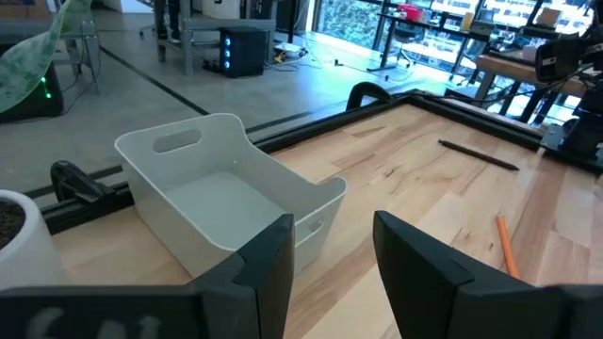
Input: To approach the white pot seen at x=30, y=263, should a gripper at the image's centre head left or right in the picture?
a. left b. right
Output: a. left
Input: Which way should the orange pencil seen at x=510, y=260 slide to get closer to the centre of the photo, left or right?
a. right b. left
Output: b. left
